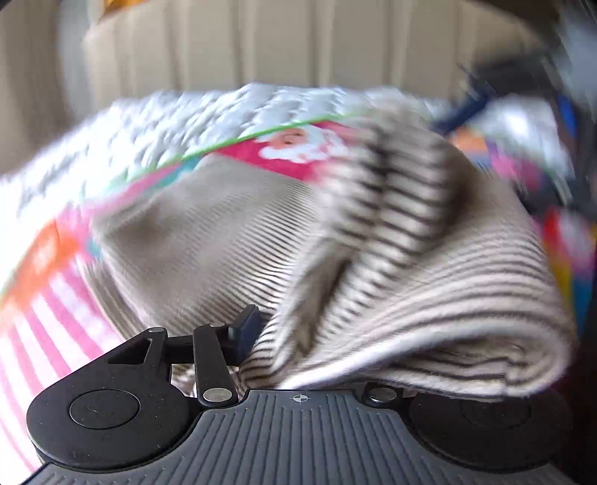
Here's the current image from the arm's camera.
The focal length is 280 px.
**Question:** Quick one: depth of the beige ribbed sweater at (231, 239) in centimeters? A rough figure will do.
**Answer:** 18

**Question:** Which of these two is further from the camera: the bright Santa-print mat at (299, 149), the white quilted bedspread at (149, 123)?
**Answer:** white quilted bedspread

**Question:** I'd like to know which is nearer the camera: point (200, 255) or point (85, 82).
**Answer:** point (200, 255)

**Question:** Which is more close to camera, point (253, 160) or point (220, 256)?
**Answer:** point (220, 256)

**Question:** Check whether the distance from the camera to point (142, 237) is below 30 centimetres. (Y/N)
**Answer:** Y

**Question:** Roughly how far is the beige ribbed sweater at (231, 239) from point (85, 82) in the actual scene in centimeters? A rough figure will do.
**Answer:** 156

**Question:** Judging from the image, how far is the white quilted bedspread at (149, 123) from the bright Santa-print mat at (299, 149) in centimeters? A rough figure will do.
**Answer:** 34

